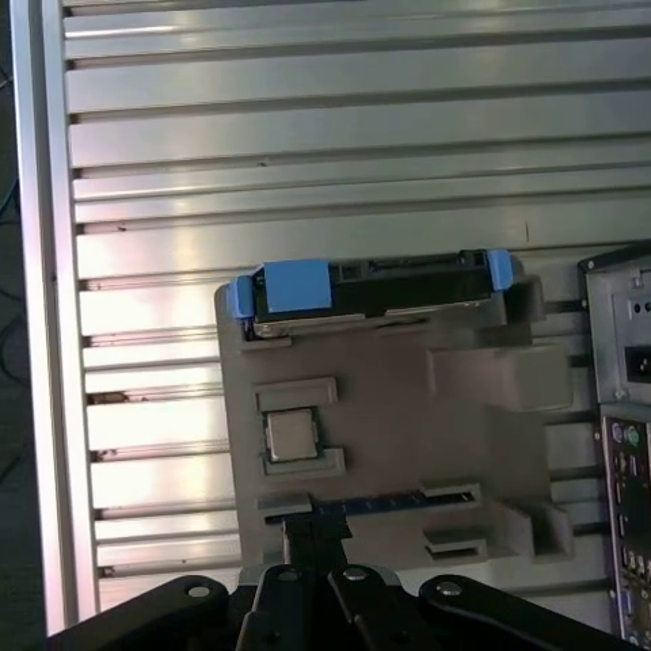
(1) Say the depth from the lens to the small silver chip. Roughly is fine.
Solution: 36 centimetres
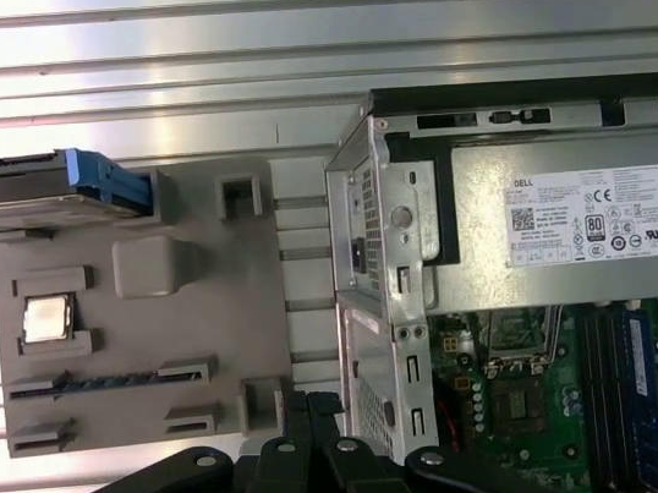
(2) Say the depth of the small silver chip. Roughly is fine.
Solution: 36 centimetres
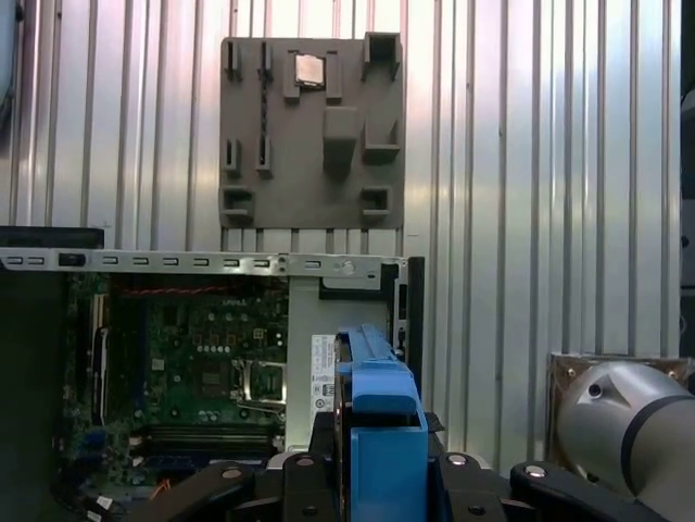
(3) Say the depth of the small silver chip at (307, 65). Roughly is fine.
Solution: 48 centimetres
